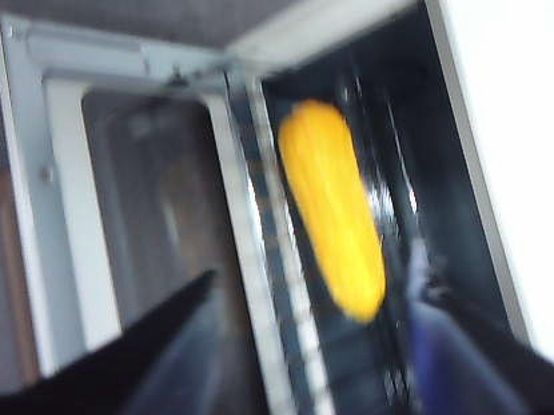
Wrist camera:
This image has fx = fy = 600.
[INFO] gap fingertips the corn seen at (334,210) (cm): 22.2
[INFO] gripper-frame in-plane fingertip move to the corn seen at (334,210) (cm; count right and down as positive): 0.9, 7.9
